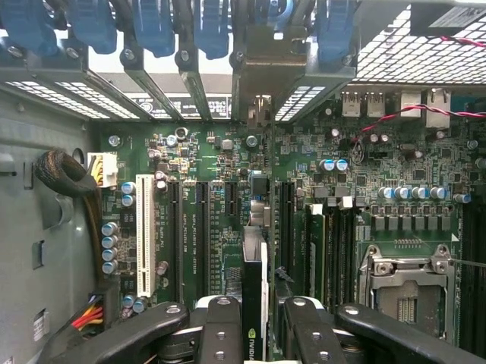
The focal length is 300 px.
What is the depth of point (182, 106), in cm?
18.7
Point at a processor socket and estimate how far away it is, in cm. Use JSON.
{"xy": [406, 289], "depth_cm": 22.8}
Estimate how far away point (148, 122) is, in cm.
21.6
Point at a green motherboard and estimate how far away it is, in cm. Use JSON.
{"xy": [205, 174], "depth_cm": 22.1}
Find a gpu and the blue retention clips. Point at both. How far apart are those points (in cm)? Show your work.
Gpu: at (253, 289), depth ≈ 12.1 cm
Blue retention clips: at (152, 26), depth ≈ 9.5 cm
Offset in the image plane ≈ 10.0 cm
Depth offset = 12.1 - 9.5 = 2.6 cm
Straight-line distance = √(offset in the image plane² + depth offset²) = √(10.0² + 2.6²) = 10.3 cm
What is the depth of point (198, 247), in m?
0.22
